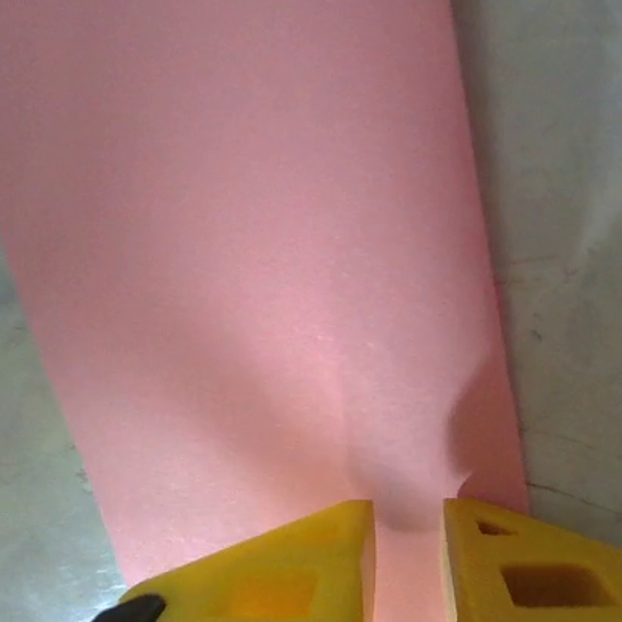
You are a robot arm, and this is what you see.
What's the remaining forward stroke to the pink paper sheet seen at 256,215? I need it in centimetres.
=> 1.6 centimetres
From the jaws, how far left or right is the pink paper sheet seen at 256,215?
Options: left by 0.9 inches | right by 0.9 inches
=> left by 0.9 inches
